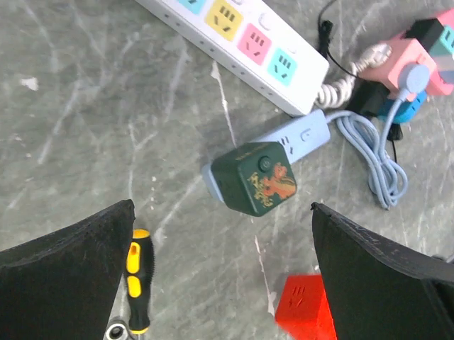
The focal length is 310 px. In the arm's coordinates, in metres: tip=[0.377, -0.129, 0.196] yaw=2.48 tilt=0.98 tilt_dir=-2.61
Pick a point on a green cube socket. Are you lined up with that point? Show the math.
Green cube socket: pixel (253, 175)
Spot straight below the gripper: (140, 187)
Gap right in the image: about 0.079 m
Gap up in the image: about 0.014 m
Image right, in the arm's axes = (cos(yaw), sin(yaw)) = (cos(2.48), sin(2.48)) = (-0.789, 0.614)
Image up, in the arm's axes = (-sin(yaw), cos(yaw)) = (-0.614, -0.789)
Move = gap right * image right + gap up * image up = 0.079 * (-0.789, 0.614) + 0.014 * (-0.614, -0.789) = (-0.071, 0.037) m
Goal = tip + move = (0.377, -0.129) + (-0.071, 0.037) = (0.306, -0.092) m
Length of the move = sqrt((-0.071)^2 + 0.037^2) = 0.080 m
Lined up (within 0.02 m)? 0.080 >= 0.02, so no
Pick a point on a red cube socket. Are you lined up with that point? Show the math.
Red cube socket: pixel (303, 315)
Spot straight below the gripper: (140, 187)
Gap right in the image: about 0.146 m
Gap up in the image: about -0.129 m
Image right, in the arm's axes = (cos(yaw), sin(yaw)) = (cos(2.48), sin(2.48)) = (-0.789, 0.614)
Image up, in the arm's axes = (-sin(yaw), cos(yaw)) = (-0.614, -0.789)
Move = gap right * image right + gap up * image up = 0.146 * (-0.789, 0.614) + (-0.129) * (-0.614, -0.789) = (-0.036, 0.191) m
Goal = tip + move = (0.377, -0.129) + (-0.036, 0.191) = (0.341, 0.062) m
Length of the move = sqrt((-0.036)^2 + 0.191^2) = 0.194 m
Lined up (within 0.02 m)? 0.194 >= 0.02, so no
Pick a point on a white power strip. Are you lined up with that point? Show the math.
White power strip: pixel (234, 28)
Spot straight below the gripper: (140, 187)
Gap right in the image: about 0.085 m
Gap up in the image: about 0.166 m
Image right, in the arm's axes = (cos(yaw), sin(yaw)) = (cos(2.48), sin(2.48)) = (-0.789, 0.614)
Image up, in the arm's axes = (-sin(yaw), cos(yaw)) = (-0.614, -0.789)
Move = gap right * image right + gap up * image up = 0.085 * (-0.789, 0.614) + 0.166 * (-0.614, -0.789) = (-0.169, -0.079) m
Goal = tip + move = (0.377, -0.129) + (-0.169, -0.079) = (0.208, -0.208) m
Length of the move = sqrt((-0.169)^2 + (-0.079)^2) = 0.187 m
Lined up (within 0.02 m)? 0.187 >= 0.02, so no
